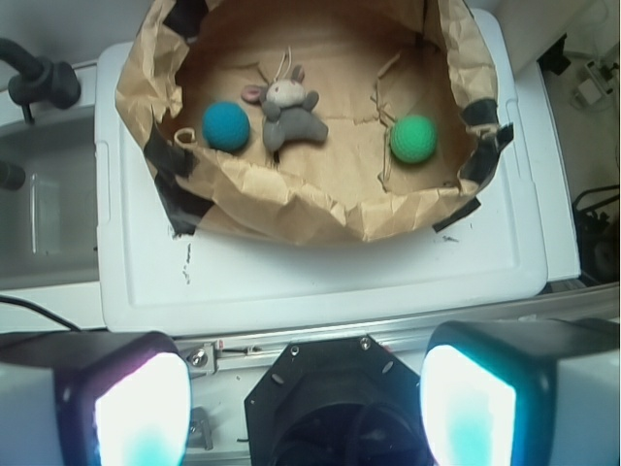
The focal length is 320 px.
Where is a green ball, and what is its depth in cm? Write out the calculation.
Pixel: (414, 139)
Opposite edges: (390, 139), (437, 139)
Span in the image = 437 − 390 = 47 px
Actual span ≈ 3.8 cm
Distance = focal length × actual span / span in the image = 320 × 3.8 / 47 = 25.9 cm
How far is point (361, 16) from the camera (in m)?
0.29
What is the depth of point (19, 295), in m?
0.31
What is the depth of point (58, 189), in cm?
31.8
